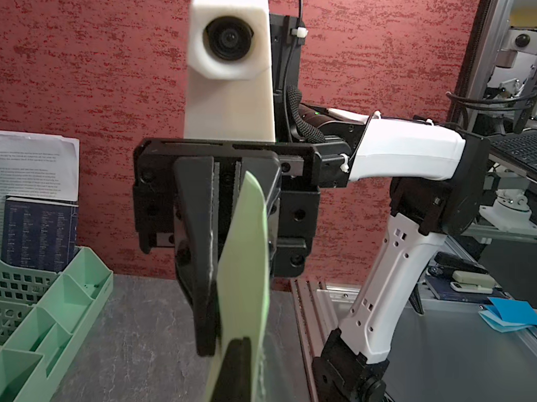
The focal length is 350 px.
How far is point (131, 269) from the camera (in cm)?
82.9
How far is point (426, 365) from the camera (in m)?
0.679
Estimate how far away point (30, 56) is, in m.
0.671
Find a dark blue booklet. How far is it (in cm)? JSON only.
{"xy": [40, 220], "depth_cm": 66.9}
